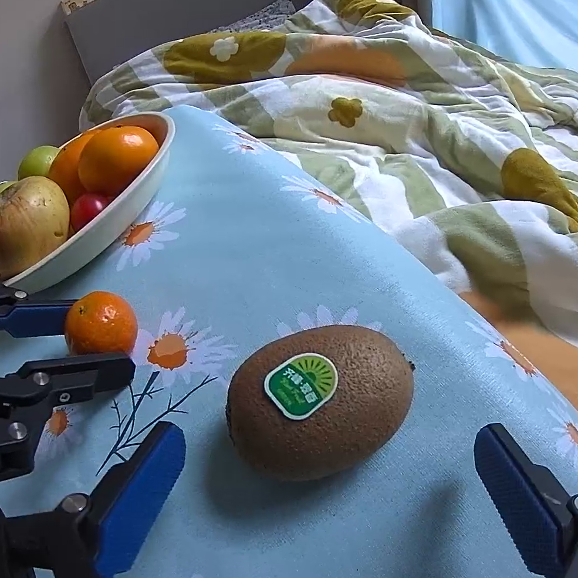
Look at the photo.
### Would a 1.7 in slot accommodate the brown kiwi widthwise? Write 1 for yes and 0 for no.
0

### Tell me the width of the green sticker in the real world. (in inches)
0.8 in

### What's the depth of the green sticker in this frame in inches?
4.1 in

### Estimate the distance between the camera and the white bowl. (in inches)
7.1 in

